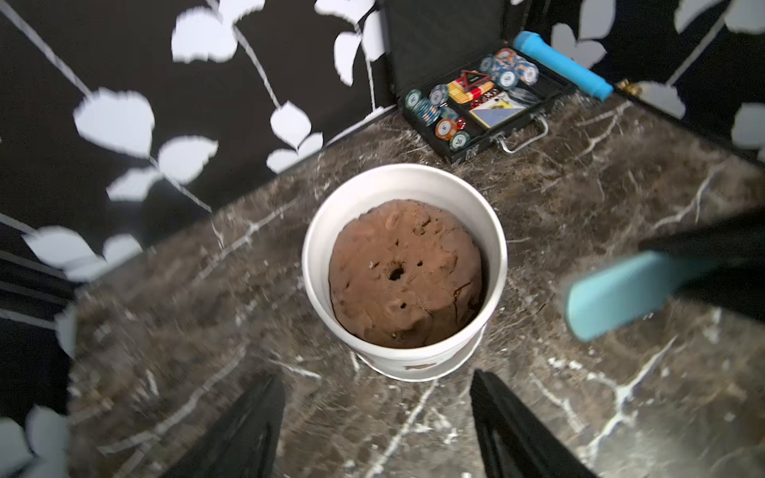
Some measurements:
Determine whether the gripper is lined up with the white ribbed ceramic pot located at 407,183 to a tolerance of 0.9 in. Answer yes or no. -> No
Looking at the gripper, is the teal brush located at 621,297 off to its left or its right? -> Right
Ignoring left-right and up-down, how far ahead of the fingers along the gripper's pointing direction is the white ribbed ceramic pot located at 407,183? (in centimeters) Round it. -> 27 cm
